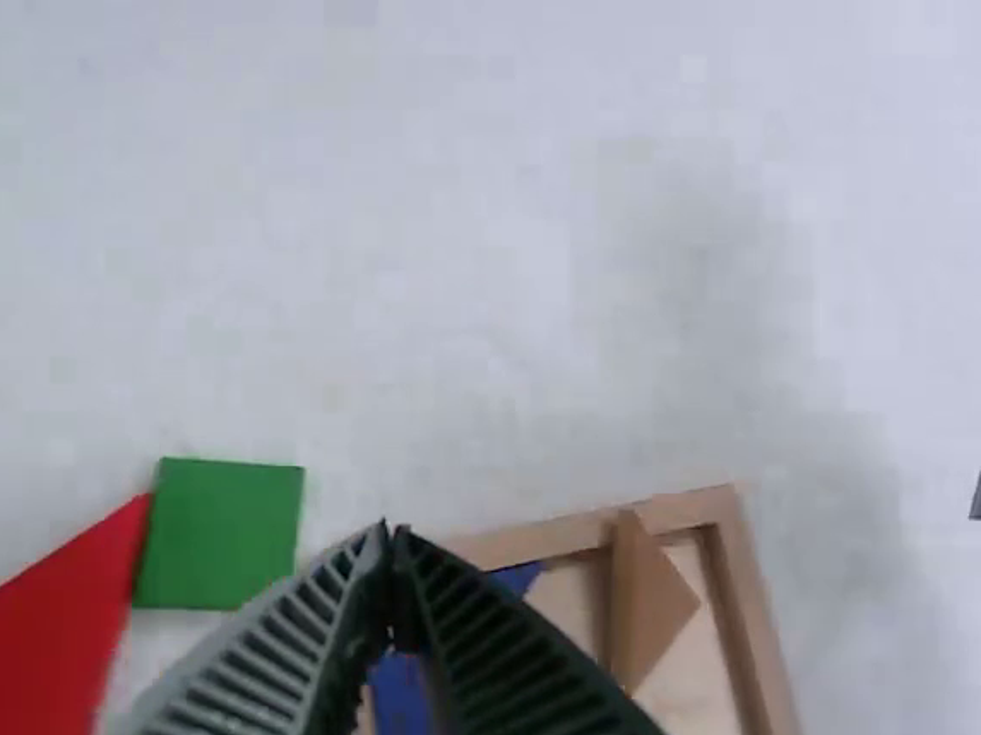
The real-world width of the green square near x=214, y=533 is close to 3.5 centimetres.
Taking depth into account, the green square near x=214, y=533 and the red triangle near x=5, y=658 are 5.3 centimetres apart.
